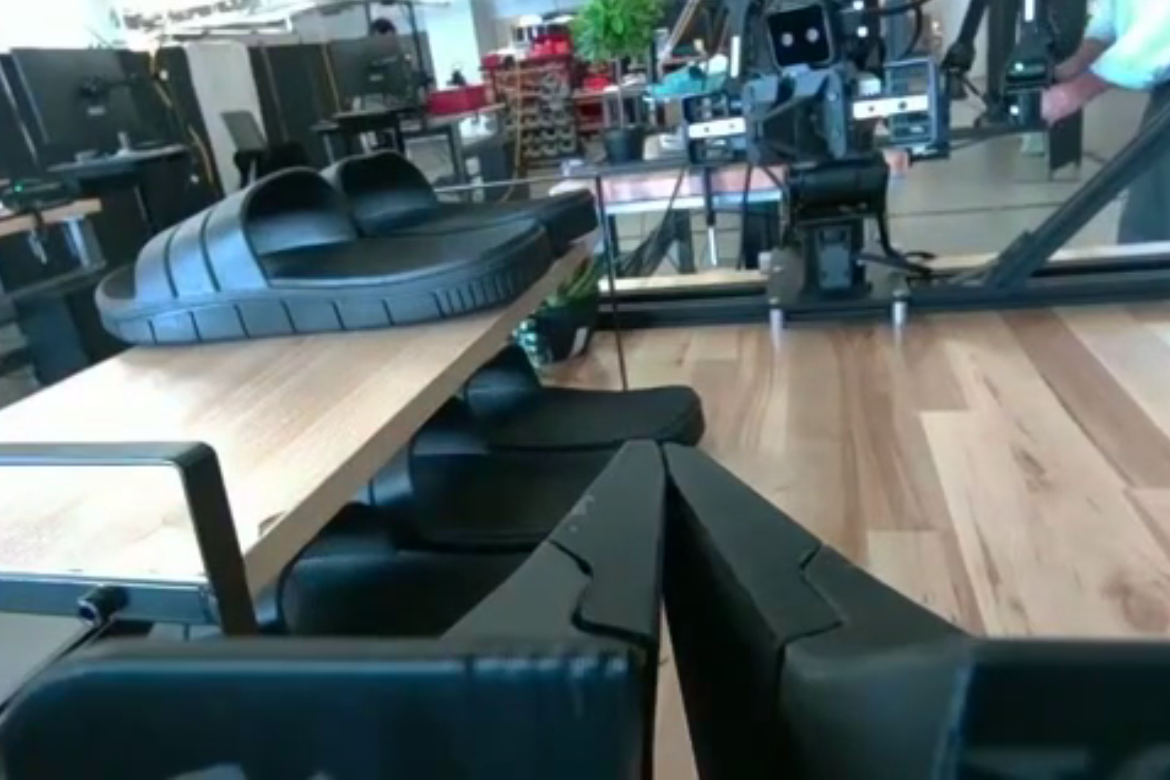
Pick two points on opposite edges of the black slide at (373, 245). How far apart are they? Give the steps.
Physical size ≈ 21.4 cm
Endpoints: (133, 265), (544, 231)
Apparent size = √((544 − 133)² + (265 − 231)²) = 412 px
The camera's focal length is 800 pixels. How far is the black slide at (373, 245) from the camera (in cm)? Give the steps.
Distance = focal length × physical size ÷ apparent size = 800 × 21.4 ÷ 412 = 41.6 cm
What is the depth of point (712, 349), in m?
0.69
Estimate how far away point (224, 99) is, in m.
4.42
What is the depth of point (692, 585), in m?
0.08
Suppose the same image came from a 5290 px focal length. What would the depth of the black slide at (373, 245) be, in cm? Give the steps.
Distance = focal length × physical size ÷ apparent size = 5290 × 21.4 ÷ 412 = 274.8 cm
